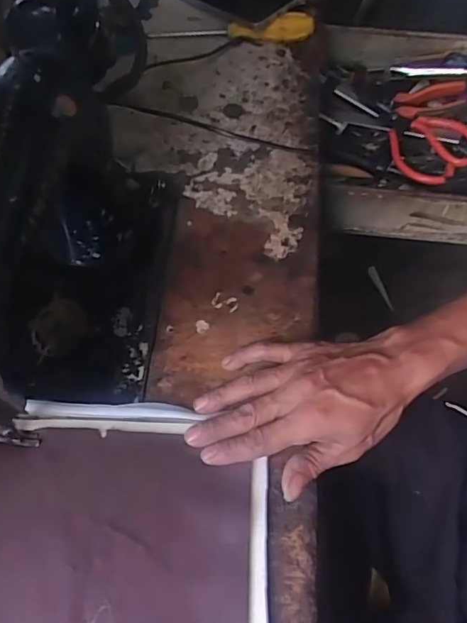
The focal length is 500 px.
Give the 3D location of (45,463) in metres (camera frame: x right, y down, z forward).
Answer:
(-0.149, 0.120, 0.401)

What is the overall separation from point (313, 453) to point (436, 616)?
0.245m

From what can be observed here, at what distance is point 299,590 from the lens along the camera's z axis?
373mm

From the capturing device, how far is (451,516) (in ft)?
1.711

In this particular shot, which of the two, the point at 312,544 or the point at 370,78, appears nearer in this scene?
the point at 312,544

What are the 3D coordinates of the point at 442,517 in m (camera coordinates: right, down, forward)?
(0.214, 0.211, 0.524)

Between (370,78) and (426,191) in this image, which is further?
(370,78)

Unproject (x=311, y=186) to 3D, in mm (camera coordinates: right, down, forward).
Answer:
(84, -136, 544)

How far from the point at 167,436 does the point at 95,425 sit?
6.2 centimetres

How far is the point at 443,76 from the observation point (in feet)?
2.335

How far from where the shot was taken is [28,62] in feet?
1.198

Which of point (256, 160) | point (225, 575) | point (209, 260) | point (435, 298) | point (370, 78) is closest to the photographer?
point (225, 575)

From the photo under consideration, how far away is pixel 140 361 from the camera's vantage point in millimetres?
460

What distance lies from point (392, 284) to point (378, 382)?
1.041 metres

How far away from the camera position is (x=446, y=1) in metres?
1.549

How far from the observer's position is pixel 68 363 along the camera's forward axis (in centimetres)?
45.8

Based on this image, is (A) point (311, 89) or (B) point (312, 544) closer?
(B) point (312, 544)

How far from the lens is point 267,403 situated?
1.326 feet

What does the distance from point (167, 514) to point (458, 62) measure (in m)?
0.716

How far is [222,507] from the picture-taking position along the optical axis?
0.391m

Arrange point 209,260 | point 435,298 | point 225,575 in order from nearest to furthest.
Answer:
point 225,575 → point 209,260 → point 435,298

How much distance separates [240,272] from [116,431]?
19.0cm

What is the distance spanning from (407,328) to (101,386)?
26.6 cm
